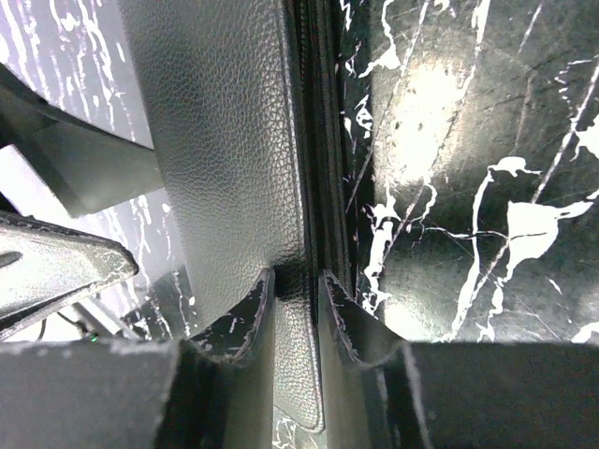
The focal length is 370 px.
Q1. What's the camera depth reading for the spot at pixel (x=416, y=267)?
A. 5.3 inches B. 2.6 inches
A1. A. 5.3 inches

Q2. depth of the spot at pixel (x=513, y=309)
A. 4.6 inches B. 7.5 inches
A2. A. 4.6 inches

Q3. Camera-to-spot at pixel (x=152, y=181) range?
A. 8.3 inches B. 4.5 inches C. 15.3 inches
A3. A. 8.3 inches

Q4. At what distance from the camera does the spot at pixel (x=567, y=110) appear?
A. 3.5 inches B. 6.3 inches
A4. A. 3.5 inches

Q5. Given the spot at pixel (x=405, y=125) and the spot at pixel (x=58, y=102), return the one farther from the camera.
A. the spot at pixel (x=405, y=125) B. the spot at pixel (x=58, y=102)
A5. B. the spot at pixel (x=58, y=102)

